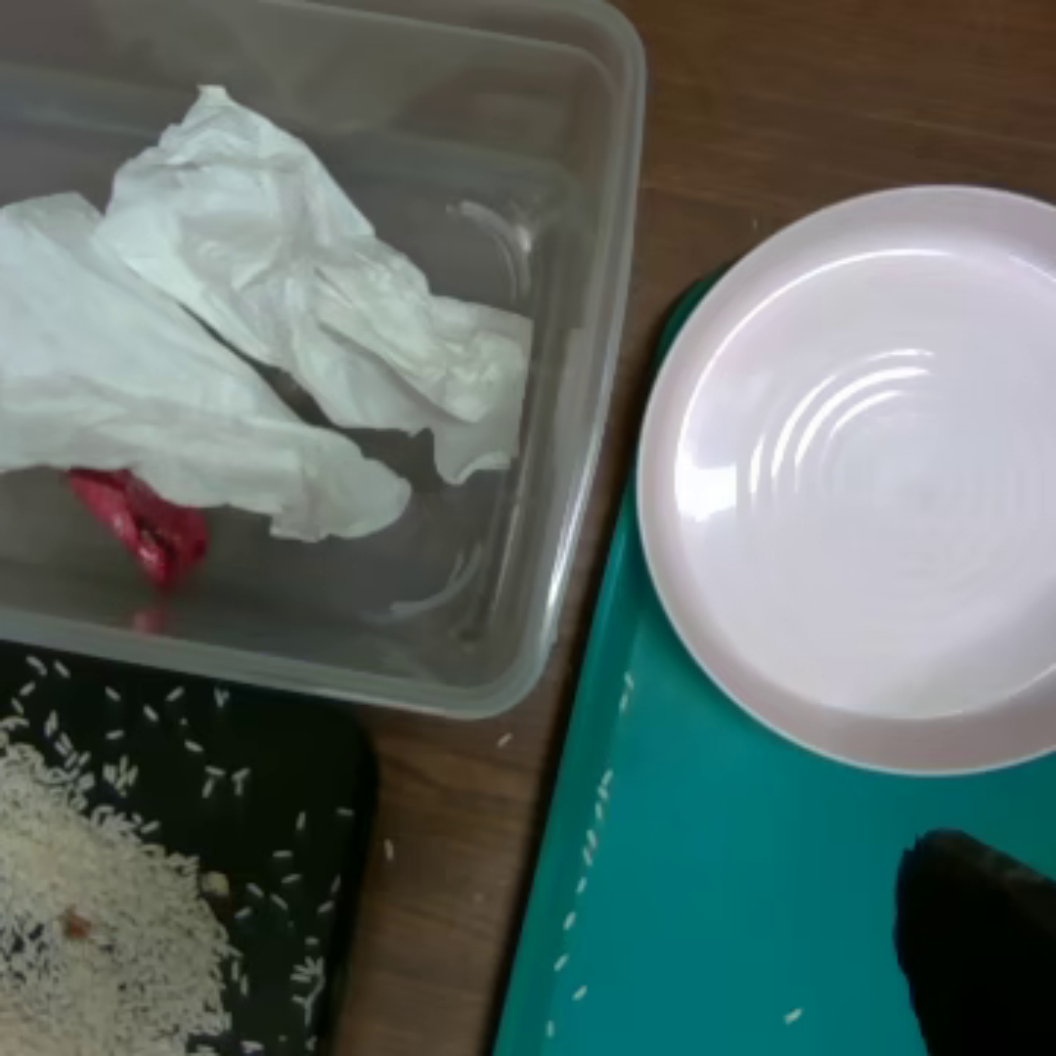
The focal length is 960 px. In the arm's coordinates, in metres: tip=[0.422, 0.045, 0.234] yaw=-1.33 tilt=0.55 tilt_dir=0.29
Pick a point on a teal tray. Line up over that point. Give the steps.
Teal tray: pixel (702, 943)
Going straight down, the gripper lands at: (459, 721)
Error right in the image ≈ 0.082 m
Error up in the image ≈ -0.085 m
Image right, in the arm's axes = (cos(yaw), sin(yaw)) = (cos(-1.33), sin(-1.33)) = (0.238, -0.971)
Image up, in the arm's axes = (-sin(yaw), cos(yaw)) = (0.971, 0.238)
Move = error right * image right + error up * image up = 0.082 * (0.238, -0.971) + (-0.085) * (0.971, 0.238) = (-0.063, -0.100) m
Target = tip + move = (0.422, 0.045) + (-0.063, -0.100) = (0.359, -0.055) m
Length of the move = sqrt((-0.063)^2 + (-0.100)^2) = 0.118 m
Lined up before the move (within 0.02 m)? 0.118 >= 0.02, so no
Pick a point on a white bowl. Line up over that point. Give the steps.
White bowl: pixel (937, 497)
Going straight down, the gripper lands at: (459, 721)
Error right in the image ≈ 0.160 m
Error up in the image ≈ 0.067 m
Image right, in the arm's axes = (cos(yaw), sin(yaw)) = (cos(-1.33), sin(-1.33)) = (0.238, -0.971)
Image up, in the arm's axes = (-sin(yaw), cos(yaw)) = (0.971, 0.238)
Move = error right * image right + error up * image up = 0.160 * (0.238, -0.971) + 0.067 * (0.971, 0.238) = (0.103, -0.139) m
Target = tip + move = (0.422, 0.045) + (0.103, -0.139) = (0.525, -0.094) m
Length of the move = sqrt(0.103^2 + (-0.139)^2) = 0.173 m
Lined up before the move (within 0.02 m)? 0.173 >= 0.02, so no
